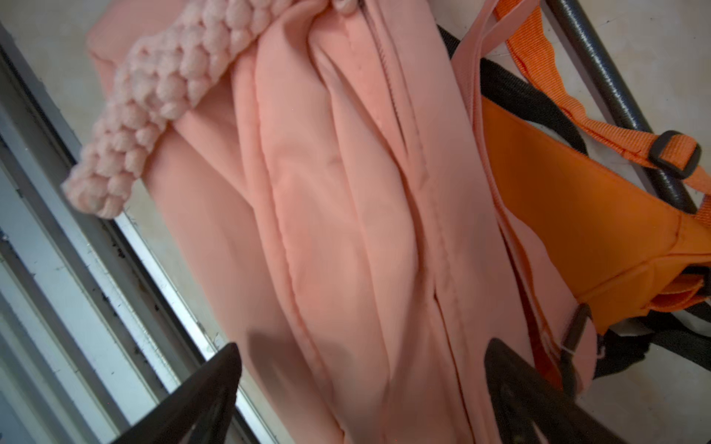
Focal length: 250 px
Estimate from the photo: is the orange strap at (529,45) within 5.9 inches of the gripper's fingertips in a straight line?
No.

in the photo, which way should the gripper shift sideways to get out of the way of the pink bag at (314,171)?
Right.

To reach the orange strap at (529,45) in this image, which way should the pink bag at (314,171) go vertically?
Up.

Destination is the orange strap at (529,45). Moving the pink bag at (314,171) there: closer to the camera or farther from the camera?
Farther.

